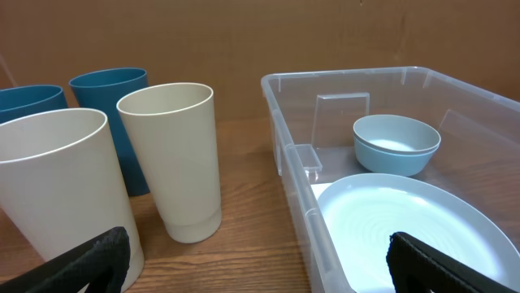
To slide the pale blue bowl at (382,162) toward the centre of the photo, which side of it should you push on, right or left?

Right

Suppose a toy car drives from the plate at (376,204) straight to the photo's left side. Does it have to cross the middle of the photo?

Yes

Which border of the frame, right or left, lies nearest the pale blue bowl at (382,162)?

Right

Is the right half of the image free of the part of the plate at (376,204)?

No

